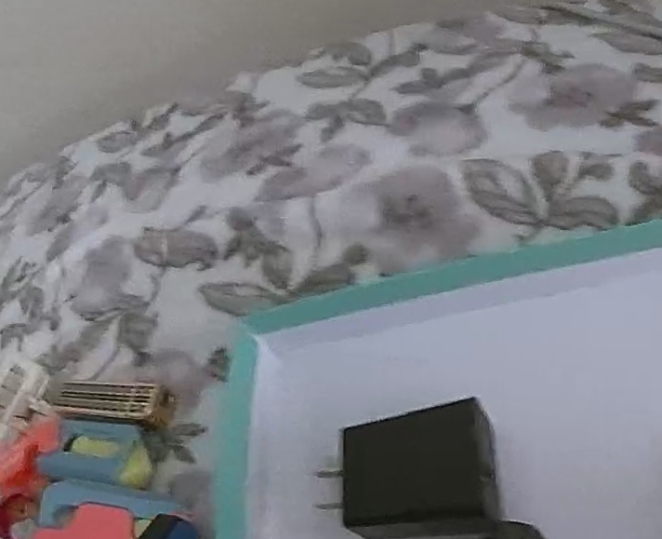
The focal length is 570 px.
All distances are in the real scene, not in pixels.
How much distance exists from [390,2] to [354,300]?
0.305 m

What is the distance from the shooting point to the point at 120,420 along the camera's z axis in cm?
26.8

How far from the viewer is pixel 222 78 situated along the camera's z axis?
47.8 centimetres

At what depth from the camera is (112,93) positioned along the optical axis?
1.705ft

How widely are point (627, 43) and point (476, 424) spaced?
28.3 cm

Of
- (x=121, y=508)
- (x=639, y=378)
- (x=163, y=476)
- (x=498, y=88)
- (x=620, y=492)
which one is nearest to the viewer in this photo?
(x=620, y=492)

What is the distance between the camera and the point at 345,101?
1.232 ft

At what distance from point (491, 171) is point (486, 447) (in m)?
0.147

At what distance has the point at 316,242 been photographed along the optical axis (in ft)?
0.986

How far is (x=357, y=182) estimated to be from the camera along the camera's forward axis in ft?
1.035

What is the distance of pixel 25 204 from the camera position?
51.1 centimetres

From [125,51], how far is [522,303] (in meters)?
0.439

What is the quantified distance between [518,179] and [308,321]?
12.2cm

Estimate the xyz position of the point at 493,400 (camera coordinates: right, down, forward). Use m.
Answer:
(0.062, 0.050, 0.209)

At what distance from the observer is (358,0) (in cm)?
43.5

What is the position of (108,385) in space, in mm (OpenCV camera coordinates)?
(-122, 58, 289)

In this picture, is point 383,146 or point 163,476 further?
point 383,146

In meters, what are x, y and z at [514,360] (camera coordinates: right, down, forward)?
(0.072, 0.036, 0.216)

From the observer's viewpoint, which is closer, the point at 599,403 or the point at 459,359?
the point at 599,403

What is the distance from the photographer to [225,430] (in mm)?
217

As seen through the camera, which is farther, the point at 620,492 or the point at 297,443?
the point at 297,443

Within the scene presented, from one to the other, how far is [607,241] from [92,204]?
38.7 centimetres

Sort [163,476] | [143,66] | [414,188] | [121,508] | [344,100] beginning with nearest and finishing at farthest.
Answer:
[121,508]
[163,476]
[414,188]
[344,100]
[143,66]
